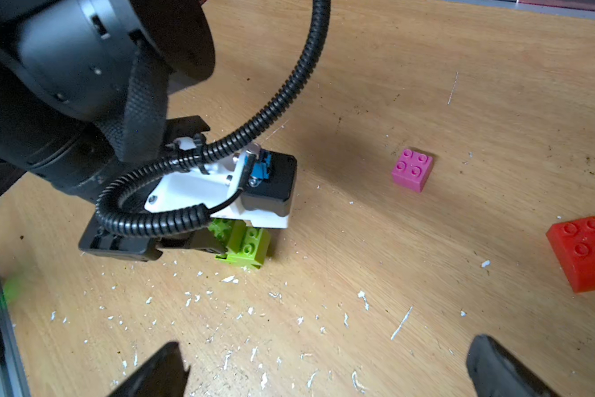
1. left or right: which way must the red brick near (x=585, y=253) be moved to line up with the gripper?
left
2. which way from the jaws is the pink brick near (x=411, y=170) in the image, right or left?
right
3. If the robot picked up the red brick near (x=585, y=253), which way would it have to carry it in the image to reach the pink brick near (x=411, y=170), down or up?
up
